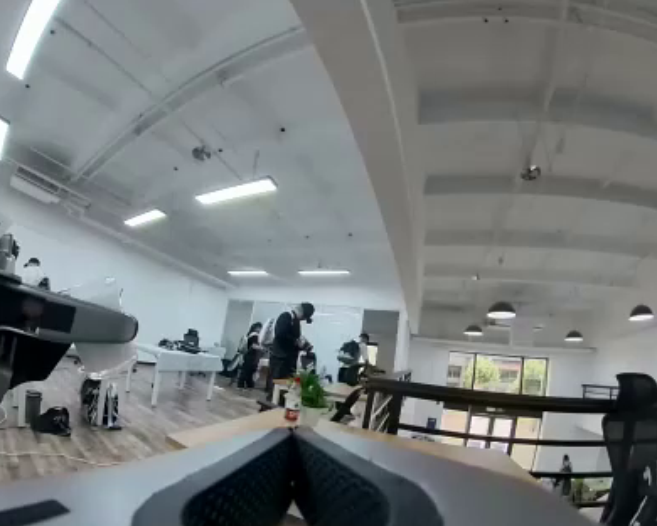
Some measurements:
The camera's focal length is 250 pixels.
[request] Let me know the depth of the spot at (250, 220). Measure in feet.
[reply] 18.4 feet.
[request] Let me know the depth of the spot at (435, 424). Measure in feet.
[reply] 24.6 feet.
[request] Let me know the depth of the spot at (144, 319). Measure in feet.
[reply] 17.3 feet.
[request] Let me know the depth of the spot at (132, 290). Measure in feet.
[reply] 16.8 feet.
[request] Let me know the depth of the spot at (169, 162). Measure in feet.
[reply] 12.5 feet.
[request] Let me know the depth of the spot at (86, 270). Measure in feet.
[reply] 13.8 feet.
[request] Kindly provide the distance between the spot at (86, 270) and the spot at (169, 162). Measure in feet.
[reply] 10.7 feet.
